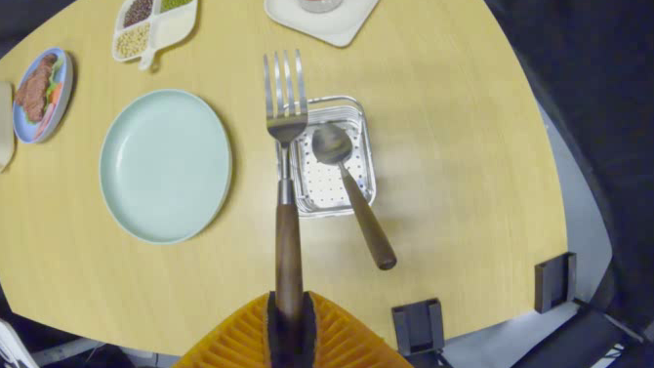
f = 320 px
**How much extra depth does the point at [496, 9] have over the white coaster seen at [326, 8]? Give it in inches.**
approx. 12.4 inches

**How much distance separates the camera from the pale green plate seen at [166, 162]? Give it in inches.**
approx. 14.1 inches

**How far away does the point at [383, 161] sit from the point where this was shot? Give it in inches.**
approx. 12.9 inches

